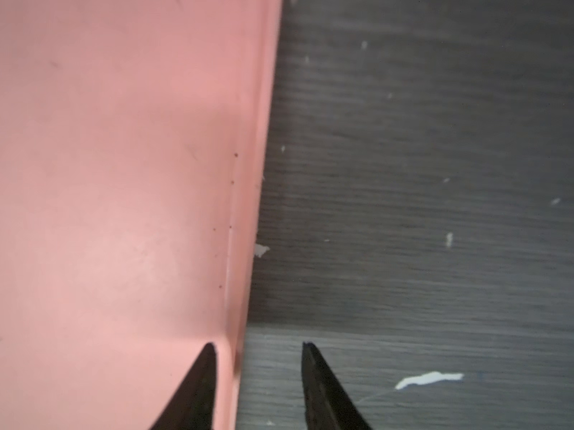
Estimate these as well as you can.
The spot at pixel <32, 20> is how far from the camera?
The camera is 2.4 inches from the spot at pixel <32, 20>.

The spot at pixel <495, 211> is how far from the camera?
The camera is 4.1 inches from the spot at pixel <495, 211>.

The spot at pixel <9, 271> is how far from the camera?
The camera is 3.2 inches from the spot at pixel <9, 271>.

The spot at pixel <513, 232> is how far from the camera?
The camera is 4.3 inches from the spot at pixel <513, 232>.

